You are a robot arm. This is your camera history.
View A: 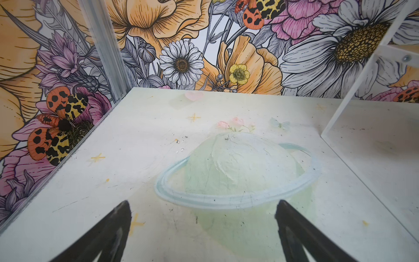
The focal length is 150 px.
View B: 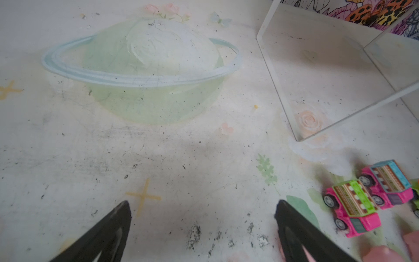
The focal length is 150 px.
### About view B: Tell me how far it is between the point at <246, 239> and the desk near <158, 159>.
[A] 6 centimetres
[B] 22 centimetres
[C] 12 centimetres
[C] 12 centimetres

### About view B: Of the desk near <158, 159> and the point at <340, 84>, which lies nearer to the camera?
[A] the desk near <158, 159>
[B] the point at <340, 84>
[A] the desk near <158, 159>

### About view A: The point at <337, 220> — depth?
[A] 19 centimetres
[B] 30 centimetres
[A] 19 centimetres

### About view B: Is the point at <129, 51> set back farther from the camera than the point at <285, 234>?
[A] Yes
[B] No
[A] Yes

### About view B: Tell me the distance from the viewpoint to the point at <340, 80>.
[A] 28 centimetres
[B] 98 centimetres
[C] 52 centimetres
[A] 28 centimetres

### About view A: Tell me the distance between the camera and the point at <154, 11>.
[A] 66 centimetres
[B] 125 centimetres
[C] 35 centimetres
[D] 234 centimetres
[C] 35 centimetres

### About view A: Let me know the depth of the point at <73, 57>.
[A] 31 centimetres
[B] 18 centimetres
[A] 31 centimetres

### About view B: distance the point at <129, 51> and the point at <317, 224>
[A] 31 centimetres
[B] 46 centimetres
[A] 31 centimetres

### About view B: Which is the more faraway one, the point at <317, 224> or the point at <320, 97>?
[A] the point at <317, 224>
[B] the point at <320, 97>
[B] the point at <320, 97>

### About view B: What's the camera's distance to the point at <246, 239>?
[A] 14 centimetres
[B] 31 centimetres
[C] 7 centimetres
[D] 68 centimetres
[A] 14 centimetres

